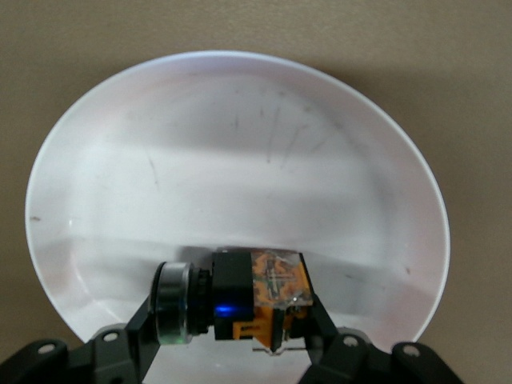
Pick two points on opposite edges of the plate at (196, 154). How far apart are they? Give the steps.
Actual size ~ 17.0 cm
Opposite edges: (27, 191), (443, 205)
Size in the image = sqrt((443 - 27)**2 + (205 - 191)**2) = 416 px
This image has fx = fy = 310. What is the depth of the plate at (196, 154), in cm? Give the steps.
Depth = focal length * actual size / size in the image = 310 * 17.0 / 416 = 12.7 cm
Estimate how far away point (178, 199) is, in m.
0.15
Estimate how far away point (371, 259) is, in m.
0.15
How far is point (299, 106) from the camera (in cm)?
12.4
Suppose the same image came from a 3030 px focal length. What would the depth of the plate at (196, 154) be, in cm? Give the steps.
Depth = focal length * actual size / size in the image = 3030 * 17.0 / 416 = 123.8 cm
